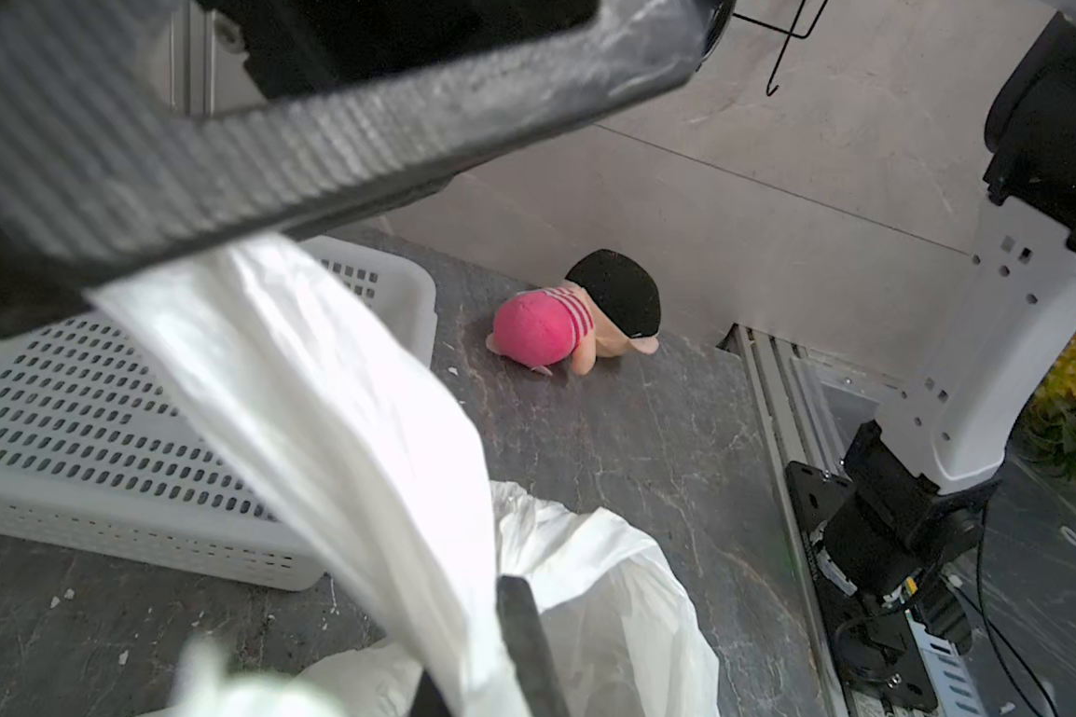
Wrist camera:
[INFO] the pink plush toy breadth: 8.5 centimetres
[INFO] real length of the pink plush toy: 18.5 centimetres
